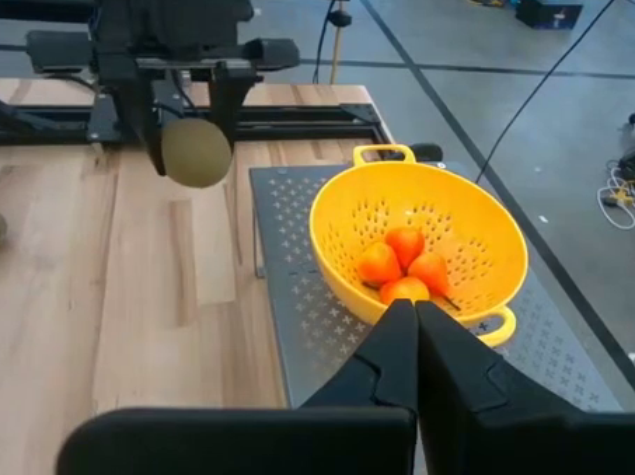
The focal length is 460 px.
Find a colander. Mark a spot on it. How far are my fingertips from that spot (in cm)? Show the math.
Where the fingertips would meet: at (420, 316), depth ≈ 10.9 cm
Colander: at (384, 195), depth ≈ 37.5 cm
Ahead = object depth - fingertip depth = 37.5 - 10.9 = 26.6 cm
Right of the fingertips ≈ -0.3 cm
Down from the fingertips ≈ -5.4 cm
Total distance = √(ahead² + right² + down²) = √(26.6² + (-0.3)² + (-5.4)²) = 27.1 cm
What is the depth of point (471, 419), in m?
0.060
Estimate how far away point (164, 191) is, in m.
0.614
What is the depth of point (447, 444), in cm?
7.3
